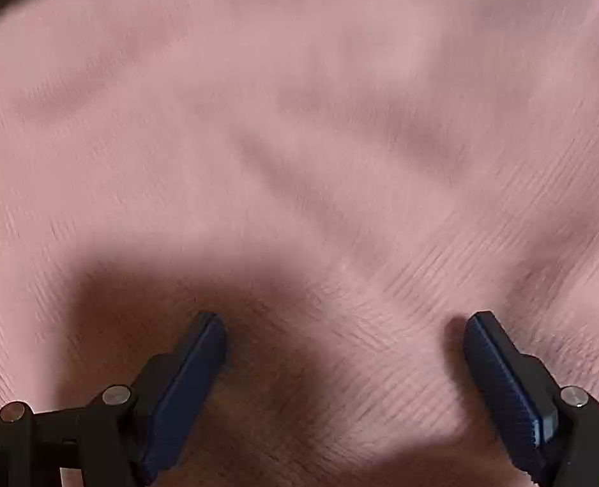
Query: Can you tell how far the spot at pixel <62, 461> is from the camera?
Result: 6.9 cm
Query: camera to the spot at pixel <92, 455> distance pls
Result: 6.1 cm
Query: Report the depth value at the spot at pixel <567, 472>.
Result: 4.9 cm
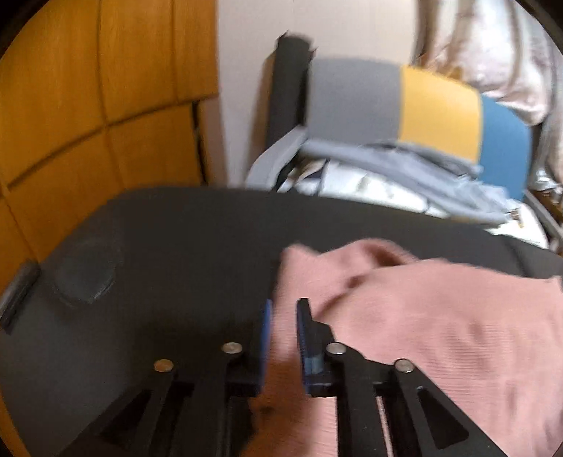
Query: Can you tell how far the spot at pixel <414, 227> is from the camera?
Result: 29.5 cm
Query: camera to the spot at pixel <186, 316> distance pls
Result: 18.7 cm
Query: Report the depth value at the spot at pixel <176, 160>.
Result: 84.2 cm
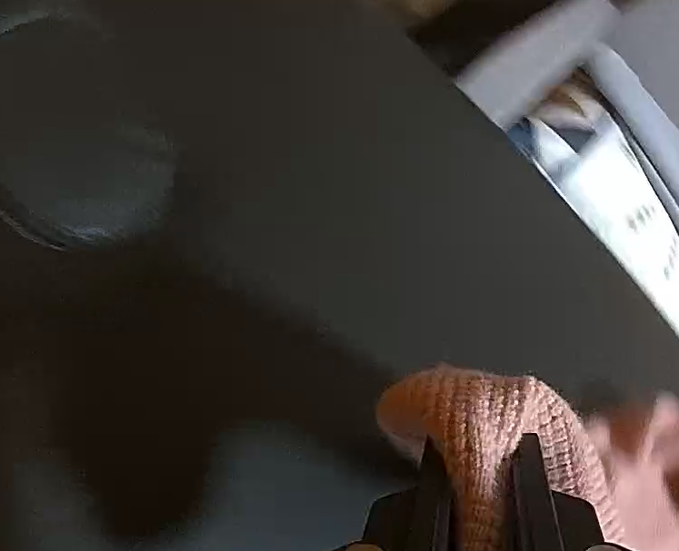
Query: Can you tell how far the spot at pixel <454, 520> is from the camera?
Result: 9.6 cm
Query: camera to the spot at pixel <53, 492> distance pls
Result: 20.5 cm
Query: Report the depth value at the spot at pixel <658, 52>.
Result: 77.6 cm
